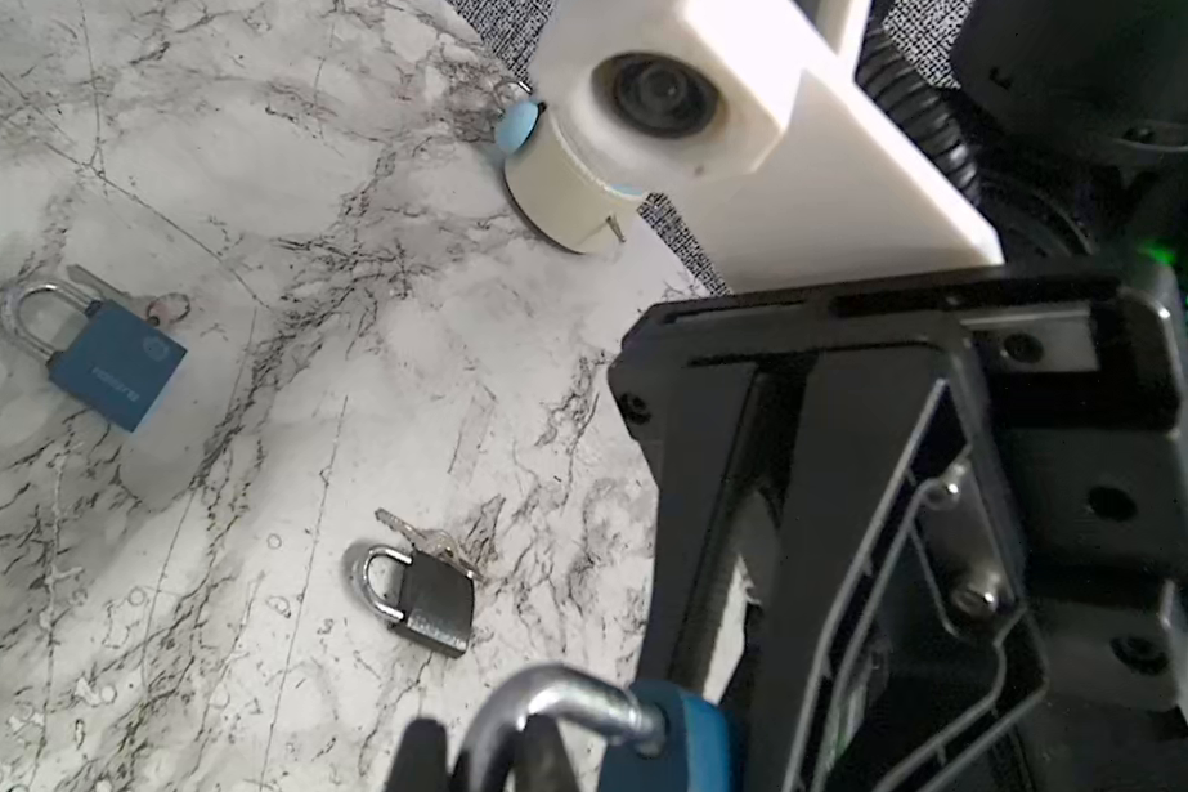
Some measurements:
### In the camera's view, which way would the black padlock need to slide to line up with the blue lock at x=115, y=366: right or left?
left

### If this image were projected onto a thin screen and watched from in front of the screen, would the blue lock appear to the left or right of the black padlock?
left

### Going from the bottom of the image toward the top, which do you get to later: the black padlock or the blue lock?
the blue lock

